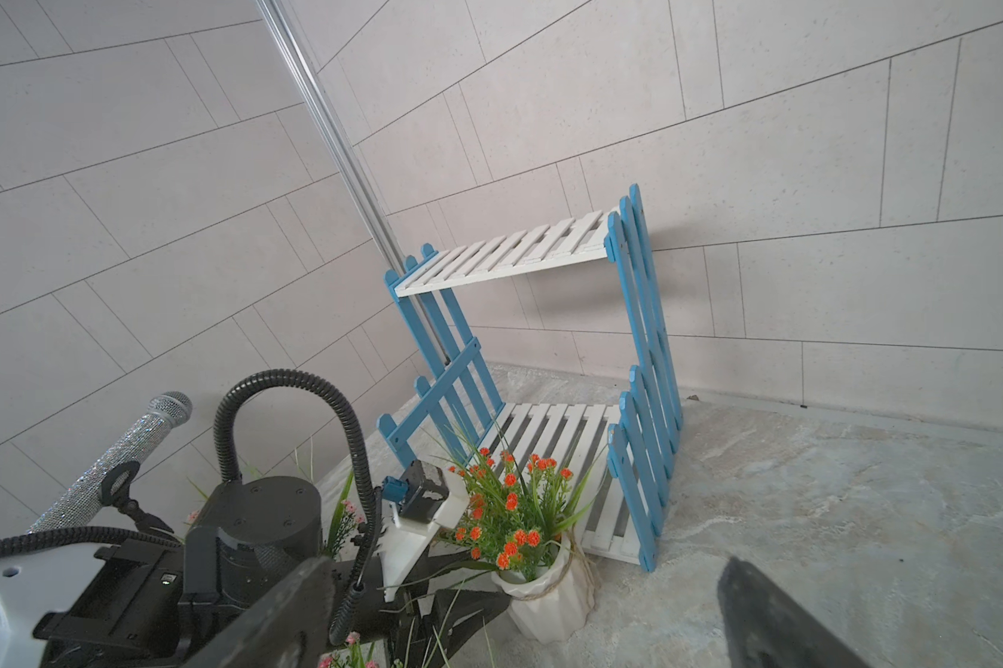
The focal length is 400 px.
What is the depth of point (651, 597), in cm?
37.9
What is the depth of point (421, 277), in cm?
44.8
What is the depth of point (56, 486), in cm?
58.1
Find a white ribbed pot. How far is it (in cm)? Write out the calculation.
Pixel: (548, 617)
Edge pixels: (510, 614), (591, 581)
Apparent span = sqrt((591 - 510)**2 + (614 - 581)**2) = 87 px
Physical span ~ 8.1 cm
Distance from the camera = focal length * physical span / apparent span = 400 * 8.1 / 87 = 37.2 cm
